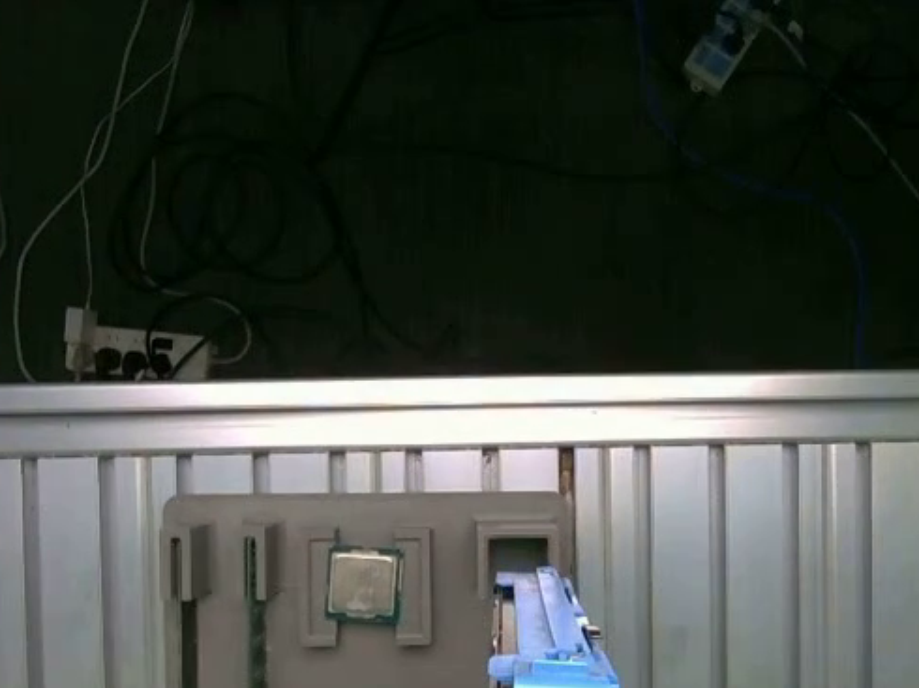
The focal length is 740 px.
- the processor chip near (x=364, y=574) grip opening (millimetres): 34
